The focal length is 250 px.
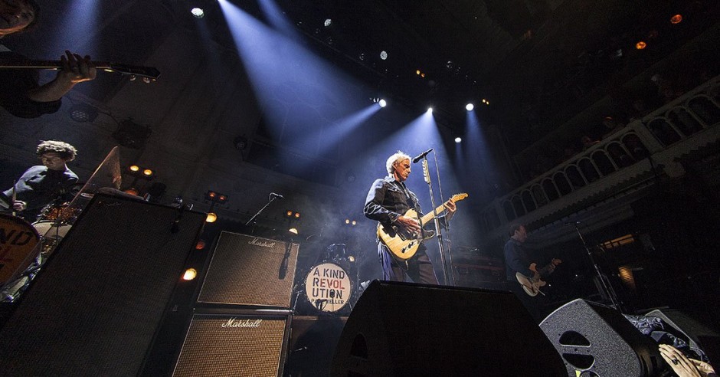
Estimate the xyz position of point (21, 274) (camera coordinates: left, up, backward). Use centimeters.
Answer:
(237, -60, -176)

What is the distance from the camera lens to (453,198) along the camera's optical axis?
3422 millimetres

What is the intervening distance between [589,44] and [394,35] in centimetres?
605

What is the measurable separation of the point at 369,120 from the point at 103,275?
1003 cm

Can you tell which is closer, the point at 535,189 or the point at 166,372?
the point at 166,372

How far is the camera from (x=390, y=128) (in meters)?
11.1

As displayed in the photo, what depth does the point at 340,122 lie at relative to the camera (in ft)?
33.7

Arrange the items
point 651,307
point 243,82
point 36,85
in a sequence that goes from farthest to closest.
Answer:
point 243,82, point 651,307, point 36,85

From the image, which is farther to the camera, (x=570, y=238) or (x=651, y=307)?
(x=570, y=238)

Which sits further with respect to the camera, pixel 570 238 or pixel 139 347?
pixel 570 238

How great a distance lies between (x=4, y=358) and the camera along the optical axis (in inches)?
48.0

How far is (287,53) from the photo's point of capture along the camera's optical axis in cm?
805

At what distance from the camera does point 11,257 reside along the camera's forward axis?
1.45m

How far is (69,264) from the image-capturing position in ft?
5.02

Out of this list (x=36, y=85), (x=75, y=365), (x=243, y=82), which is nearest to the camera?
(x=75, y=365)

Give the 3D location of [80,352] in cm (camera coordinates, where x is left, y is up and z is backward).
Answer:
(155, -91, -140)

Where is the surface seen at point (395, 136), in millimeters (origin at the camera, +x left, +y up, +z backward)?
(-1544, 2242, -10930)

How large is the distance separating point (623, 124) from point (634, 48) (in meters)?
2.42

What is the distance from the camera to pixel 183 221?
201 centimetres

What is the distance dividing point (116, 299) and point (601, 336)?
297 cm

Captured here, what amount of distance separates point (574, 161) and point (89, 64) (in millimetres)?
10187

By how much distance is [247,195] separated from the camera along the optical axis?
24.8 feet

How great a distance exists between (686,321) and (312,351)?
143 inches
